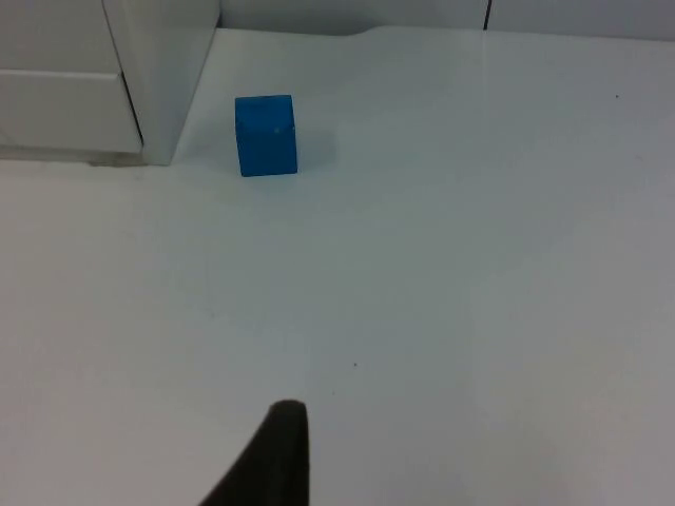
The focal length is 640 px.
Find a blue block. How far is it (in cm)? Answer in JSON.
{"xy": [266, 136], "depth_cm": 52.8}
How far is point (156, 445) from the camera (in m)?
0.40
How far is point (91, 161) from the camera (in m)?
0.57
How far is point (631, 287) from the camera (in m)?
0.49
